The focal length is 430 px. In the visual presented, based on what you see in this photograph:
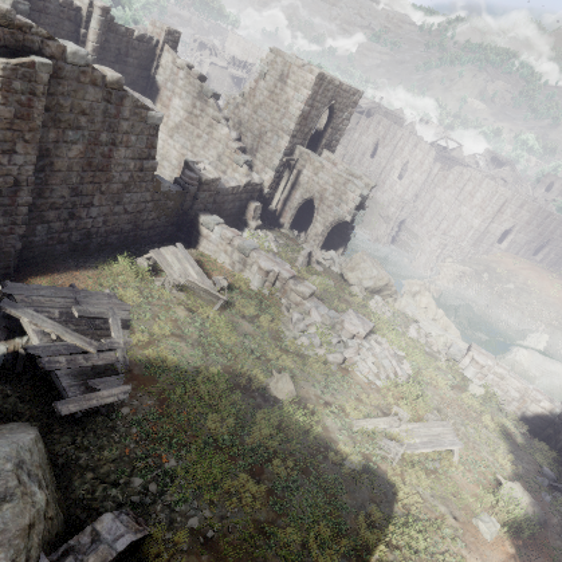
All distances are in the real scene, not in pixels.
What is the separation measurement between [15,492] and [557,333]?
145ft

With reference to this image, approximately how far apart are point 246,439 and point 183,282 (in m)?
7.77

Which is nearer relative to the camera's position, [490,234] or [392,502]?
[392,502]

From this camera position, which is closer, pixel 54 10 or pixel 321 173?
pixel 54 10

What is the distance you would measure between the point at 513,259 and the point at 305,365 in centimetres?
4244

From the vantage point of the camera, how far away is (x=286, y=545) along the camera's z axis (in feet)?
30.6

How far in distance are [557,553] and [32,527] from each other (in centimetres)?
1363

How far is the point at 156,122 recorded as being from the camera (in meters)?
16.1

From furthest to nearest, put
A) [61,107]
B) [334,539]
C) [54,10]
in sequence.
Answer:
[54,10] → [61,107] → [334,539]

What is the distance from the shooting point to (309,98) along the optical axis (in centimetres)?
2683

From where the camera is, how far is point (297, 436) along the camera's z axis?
12224 mm

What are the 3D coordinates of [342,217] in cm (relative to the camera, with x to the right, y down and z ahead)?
(397, -401, 2737)

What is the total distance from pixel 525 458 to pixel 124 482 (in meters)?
14.3

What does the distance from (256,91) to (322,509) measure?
2601 cm

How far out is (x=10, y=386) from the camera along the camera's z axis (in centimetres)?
1048

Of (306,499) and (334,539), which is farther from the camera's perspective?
(306,499)

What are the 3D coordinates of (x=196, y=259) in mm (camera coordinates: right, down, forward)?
(-3906, -996, 20115)

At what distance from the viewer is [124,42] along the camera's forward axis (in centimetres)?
2384

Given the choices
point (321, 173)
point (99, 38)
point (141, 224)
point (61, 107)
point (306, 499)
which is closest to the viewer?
point (306, 499)

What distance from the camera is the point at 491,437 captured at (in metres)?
16.1

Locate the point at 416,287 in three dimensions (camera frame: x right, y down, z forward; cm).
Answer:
(1123, 56, 3517)

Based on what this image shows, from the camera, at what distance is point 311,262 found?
24.9 m

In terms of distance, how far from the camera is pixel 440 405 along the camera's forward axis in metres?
16.7
